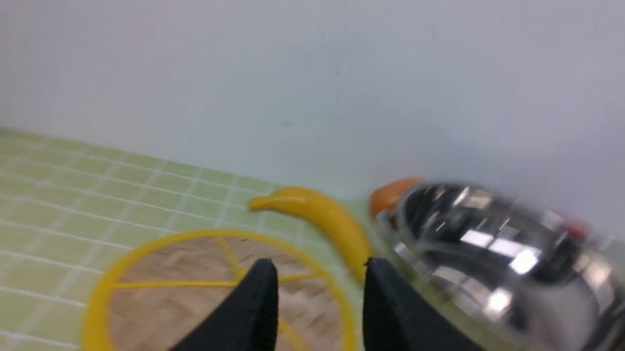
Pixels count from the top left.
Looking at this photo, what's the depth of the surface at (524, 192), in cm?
approx. 62.9 cm
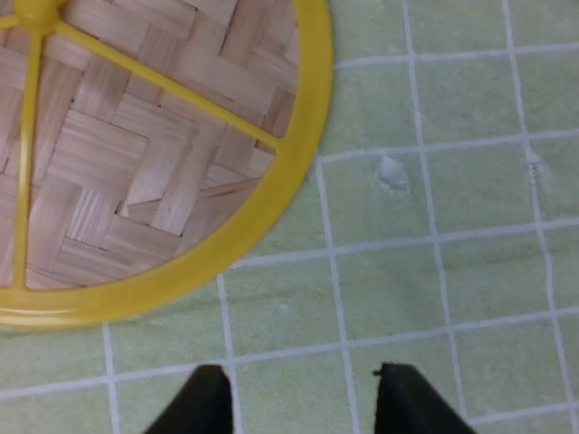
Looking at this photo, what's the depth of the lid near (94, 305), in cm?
approx. 26.9 cm
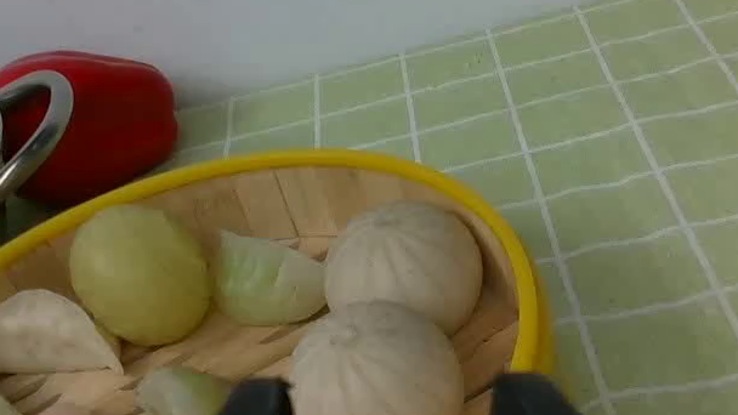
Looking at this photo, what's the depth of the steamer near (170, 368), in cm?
approx. 37.4 cm
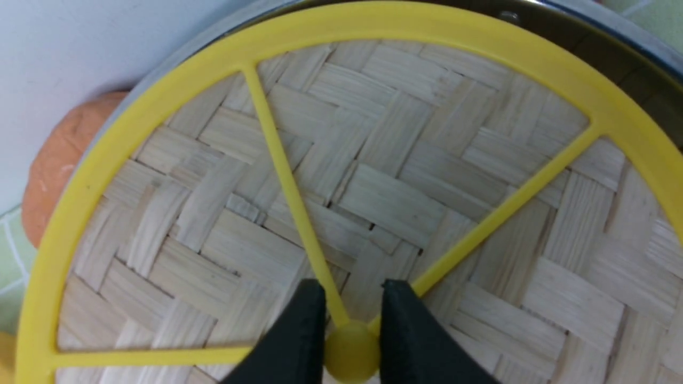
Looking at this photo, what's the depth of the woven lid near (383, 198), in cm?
approx. 11.9 cm
